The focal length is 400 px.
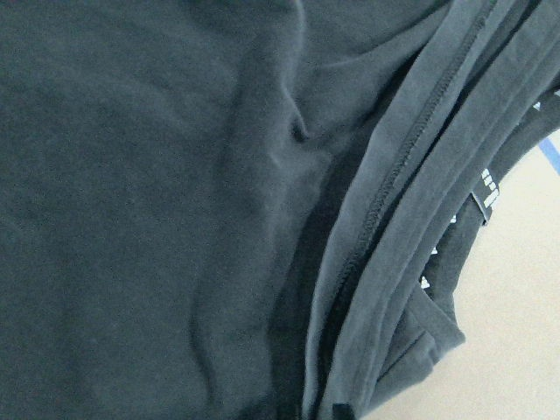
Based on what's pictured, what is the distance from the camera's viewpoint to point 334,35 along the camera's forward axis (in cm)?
19.0

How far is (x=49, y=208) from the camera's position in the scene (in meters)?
0.148

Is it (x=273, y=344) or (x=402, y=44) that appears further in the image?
(x=402, y=44)

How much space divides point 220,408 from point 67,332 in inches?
2.61

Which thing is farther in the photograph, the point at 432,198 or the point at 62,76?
the point at 432,198

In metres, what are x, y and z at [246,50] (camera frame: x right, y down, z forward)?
(-0.015, -0.069, 0.176)

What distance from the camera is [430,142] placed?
199mm

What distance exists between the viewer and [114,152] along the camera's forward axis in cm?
15.7

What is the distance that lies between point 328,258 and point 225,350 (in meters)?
0.057

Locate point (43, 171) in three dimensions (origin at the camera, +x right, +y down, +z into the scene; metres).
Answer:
(-0.087, -0.013, 0.148)

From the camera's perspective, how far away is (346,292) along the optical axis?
17.8cm

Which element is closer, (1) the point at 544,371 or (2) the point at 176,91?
(2) the point at 176,91

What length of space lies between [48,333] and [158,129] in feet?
0.285

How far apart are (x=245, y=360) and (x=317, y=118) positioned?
108 millimetres

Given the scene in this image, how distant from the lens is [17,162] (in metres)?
0.145

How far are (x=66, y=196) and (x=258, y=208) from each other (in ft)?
0.237

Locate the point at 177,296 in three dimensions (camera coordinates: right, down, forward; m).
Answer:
(-0.042, 0.035, 0.163)

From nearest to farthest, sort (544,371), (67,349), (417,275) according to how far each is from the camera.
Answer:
(67,349)
(417,275)
(544,371)

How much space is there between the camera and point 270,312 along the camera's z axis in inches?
6.82

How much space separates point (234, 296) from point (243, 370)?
0.031 metres

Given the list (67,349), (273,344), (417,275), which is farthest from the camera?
(417,275)

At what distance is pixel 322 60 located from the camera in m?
0.186

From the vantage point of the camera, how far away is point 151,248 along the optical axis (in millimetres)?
162
